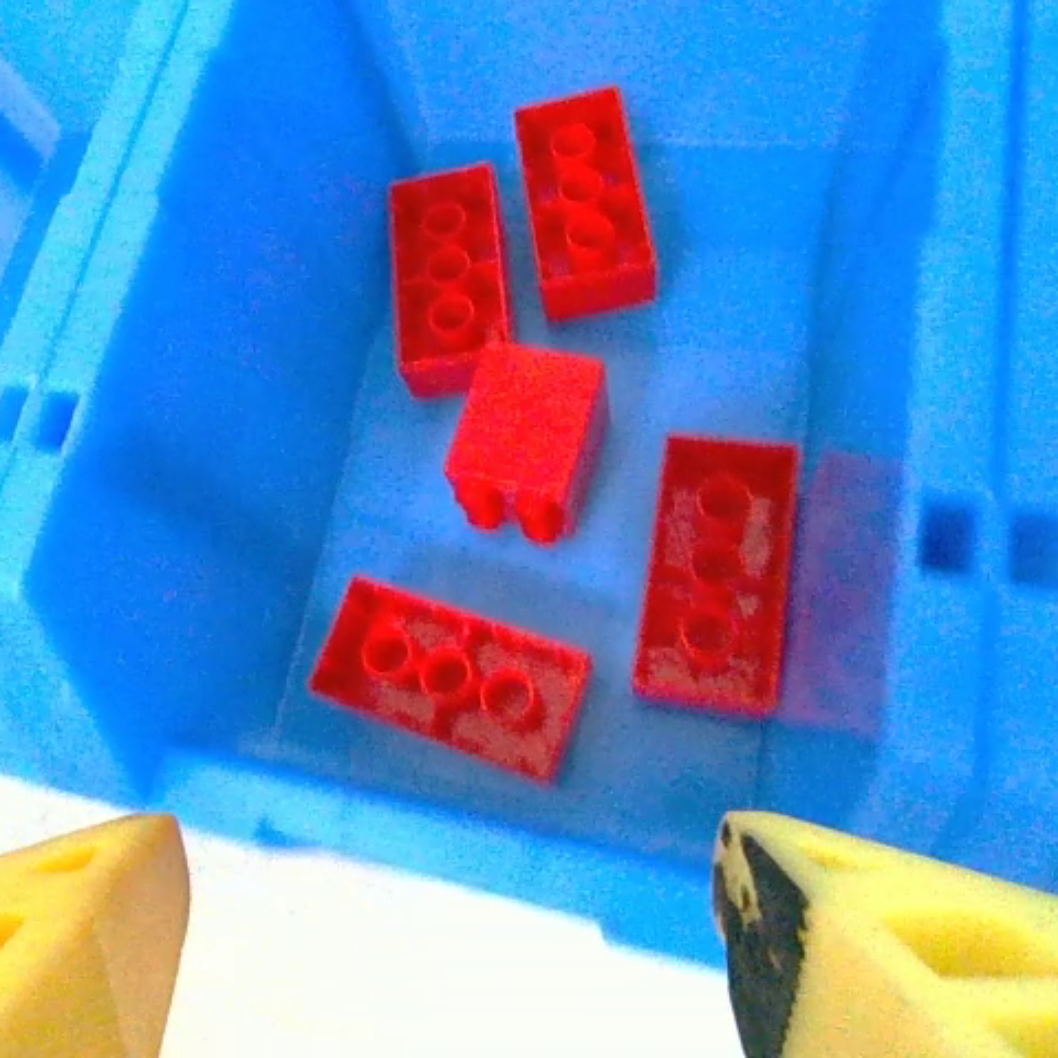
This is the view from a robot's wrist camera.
Measure the red lego @ (594, 252) for me, longest side. Approximately 6.5 cm
The red lego @ (594, 252): how wide? Approximately 3.2 cm
Tell me the distance from the camera to the red lego @ (594, 252). Approximately 23.7 cm
